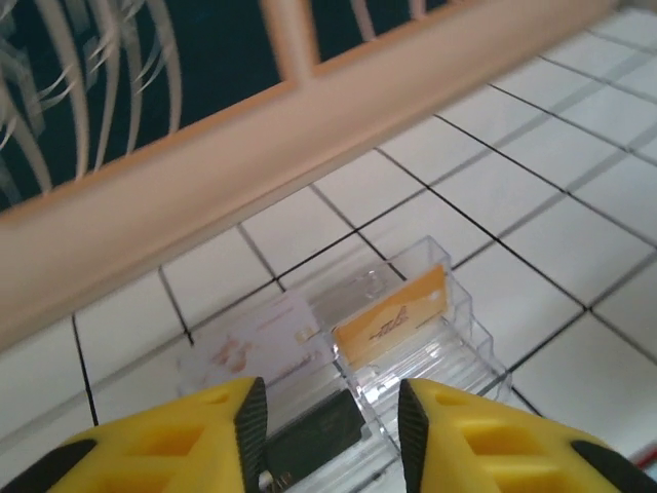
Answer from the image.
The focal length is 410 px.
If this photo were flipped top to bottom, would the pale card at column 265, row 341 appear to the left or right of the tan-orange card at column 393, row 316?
left

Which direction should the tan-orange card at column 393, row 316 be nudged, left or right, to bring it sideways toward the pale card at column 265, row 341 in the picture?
left

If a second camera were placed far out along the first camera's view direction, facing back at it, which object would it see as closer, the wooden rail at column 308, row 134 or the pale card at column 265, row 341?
the wooden rail

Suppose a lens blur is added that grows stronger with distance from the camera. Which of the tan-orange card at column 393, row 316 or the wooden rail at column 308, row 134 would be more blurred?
the wooden rail

